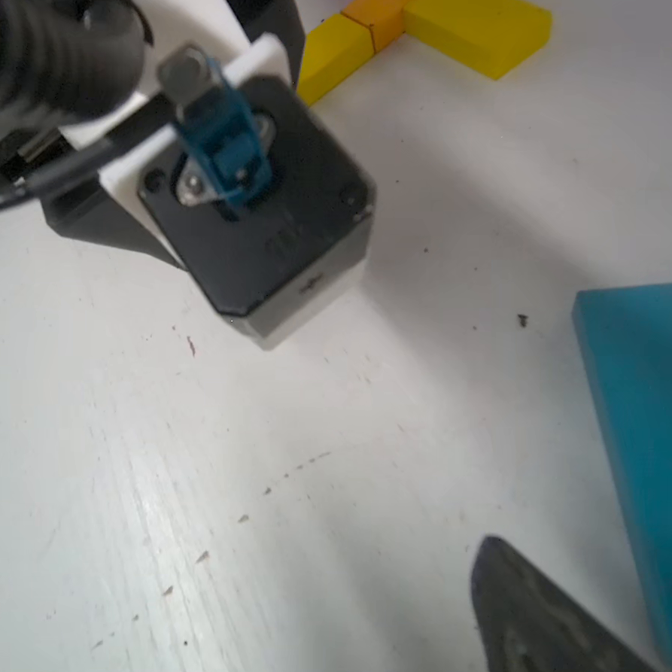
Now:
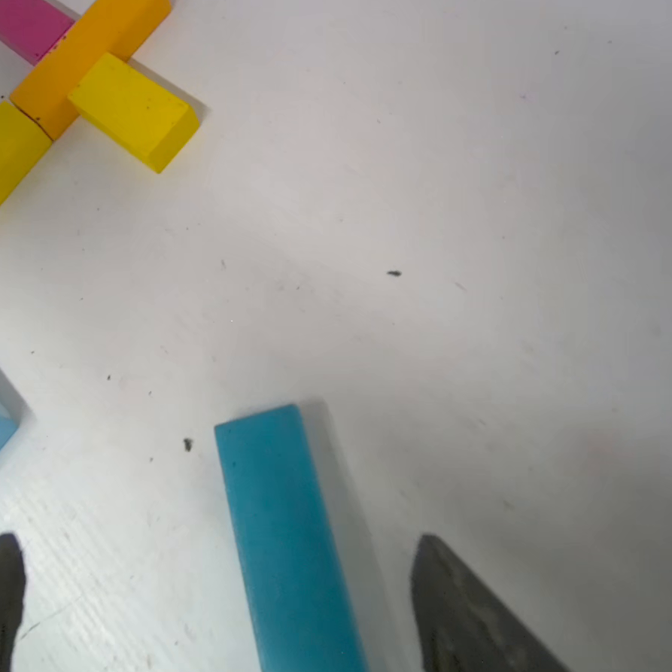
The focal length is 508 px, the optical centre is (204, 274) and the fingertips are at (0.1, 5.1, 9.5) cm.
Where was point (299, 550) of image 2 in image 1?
out of view
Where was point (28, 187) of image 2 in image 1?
[340, 93]
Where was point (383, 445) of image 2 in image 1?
out of view
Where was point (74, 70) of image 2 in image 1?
out of view
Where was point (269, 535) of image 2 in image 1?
[649, 406]
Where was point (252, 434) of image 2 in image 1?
[632, 304]
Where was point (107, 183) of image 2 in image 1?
[432, 89]
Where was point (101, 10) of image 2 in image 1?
out of view
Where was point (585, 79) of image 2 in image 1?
out of view
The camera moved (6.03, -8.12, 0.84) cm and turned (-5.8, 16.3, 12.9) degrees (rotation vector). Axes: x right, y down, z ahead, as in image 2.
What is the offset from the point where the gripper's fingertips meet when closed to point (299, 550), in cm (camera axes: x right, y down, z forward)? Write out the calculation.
Match in image 1: out of view, so can't triangulate
Depth by eye: about 15.5 cm
Right of the camera: about 2.9 cm
Down from the camera: about 7.9 cm
From the fingertips = (right, down, depth) - fingertips = (2.9, 7.9, 15.5) - (0.1, 5.1, 9.5) = (2.8, 2.8, 6.0) cm
Between the fingers? no
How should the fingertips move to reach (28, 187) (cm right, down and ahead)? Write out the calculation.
Match in image 1: (340, 93)
Lens distortion: small
With the camera's turn undone = (340, 93) rotated by (5.8, -16.3, -12.9) degrees = (146, 27)
Shift in y = 27 - 187 = -160 px
Pixels from centre = 27 - 274 = -247 px
Depth = (focal length * move down - pixels from centre * move ahead) / shift = (508 * (-8.12) - (-247) * 0.84) / (-160) = (-4124.96 - (-207.48)) / (-160) = -3917.48 / (-160) = 24.5 cm
Right of the camera: about -8.5 cm
Down from the camera: about -3.9 cm
From the fingertips = (right, down, depth) - fingertips = (-8.5, -3.9, 24.5) - (0.1, 5.1, 9.5) = (-8.6, -9.0, 15.0) cm
Between the fingers? no
